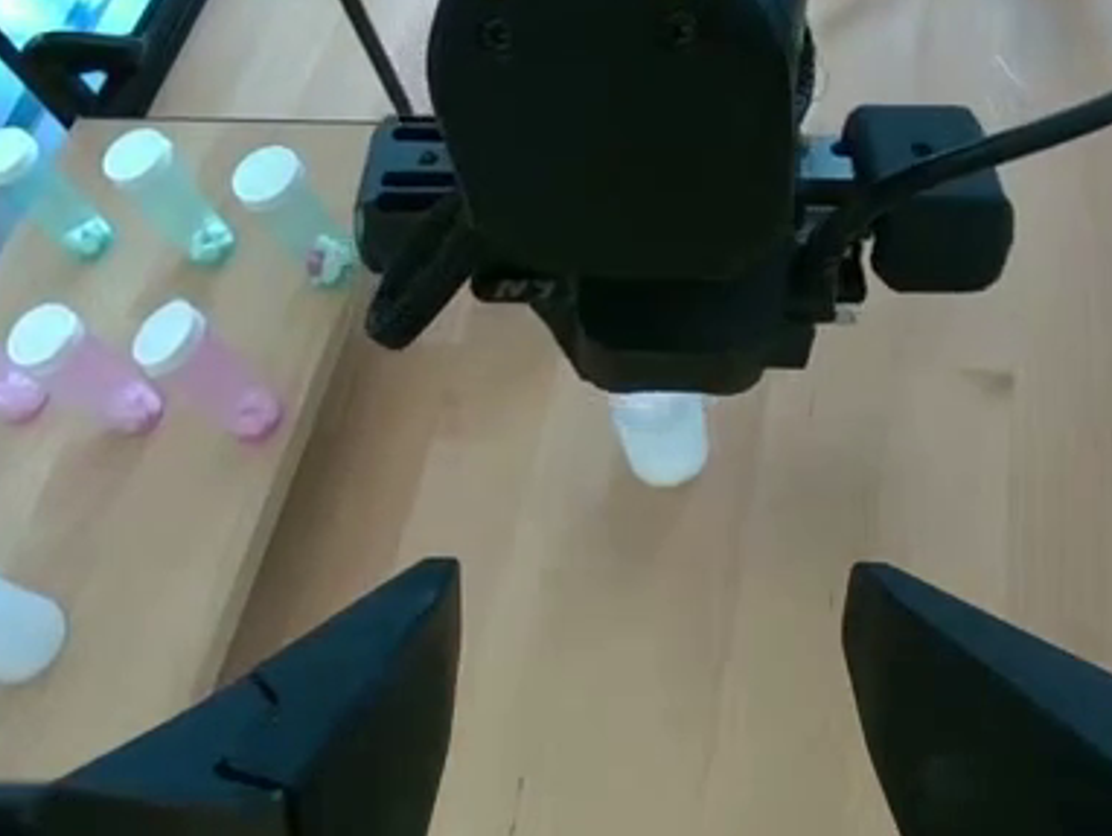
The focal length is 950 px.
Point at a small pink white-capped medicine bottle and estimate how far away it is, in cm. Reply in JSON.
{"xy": [85, 371], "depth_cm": 35.5}
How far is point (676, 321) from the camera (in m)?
0.218
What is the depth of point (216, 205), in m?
0.440
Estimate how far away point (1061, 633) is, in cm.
32.9
